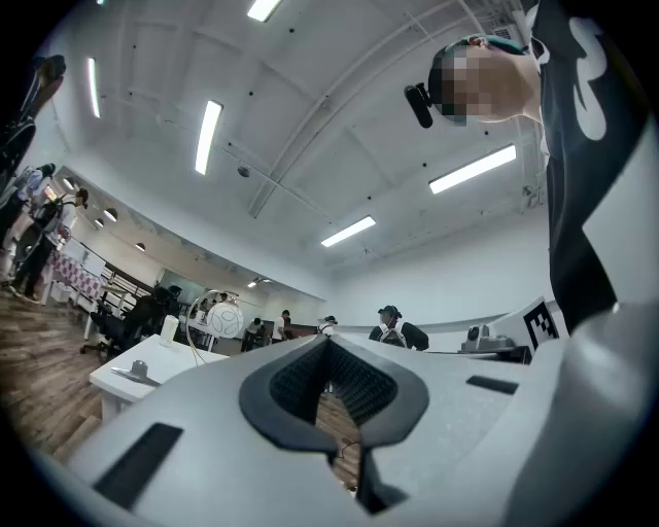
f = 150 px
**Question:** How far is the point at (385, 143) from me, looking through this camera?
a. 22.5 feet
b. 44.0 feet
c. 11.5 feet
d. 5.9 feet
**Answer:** d. 5.9 feet

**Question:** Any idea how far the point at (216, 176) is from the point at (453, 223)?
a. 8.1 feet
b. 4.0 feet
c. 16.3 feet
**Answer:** c. 16.3 feet

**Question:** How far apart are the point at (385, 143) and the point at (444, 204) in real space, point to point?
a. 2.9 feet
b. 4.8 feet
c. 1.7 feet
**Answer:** b. 4.8 feet

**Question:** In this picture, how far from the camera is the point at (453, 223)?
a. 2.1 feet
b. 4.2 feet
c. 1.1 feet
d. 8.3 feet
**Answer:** d. 8.3 feet

